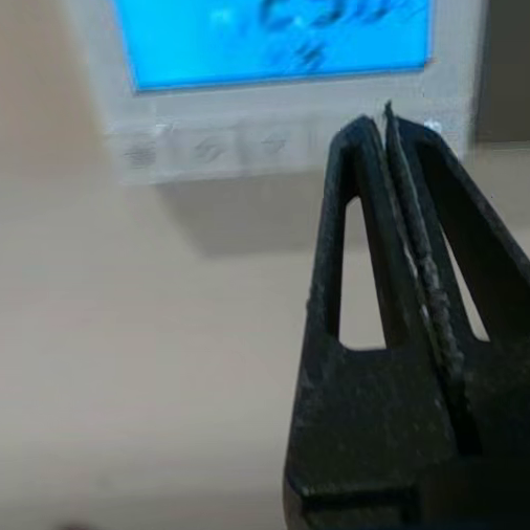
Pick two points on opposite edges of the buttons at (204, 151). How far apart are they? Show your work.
Real size: about 1.4 cm
Edges: (175, 153), (237, 150)
Apparent size = sqrt((237 - 175)^2 + (153 - 150)^2) = 62 px
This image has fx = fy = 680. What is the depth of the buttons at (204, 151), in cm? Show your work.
Distance = focal length * real size / apparent size = 680 * 1.4 / 62 = 15.4 cm
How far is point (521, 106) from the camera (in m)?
0.154
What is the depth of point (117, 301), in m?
0.213
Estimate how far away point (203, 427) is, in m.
0.253
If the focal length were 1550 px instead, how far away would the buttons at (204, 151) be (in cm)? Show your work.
Distance = focal length * real size / apparent size = 1550 * 1.4 / 62 = 35.0 cm
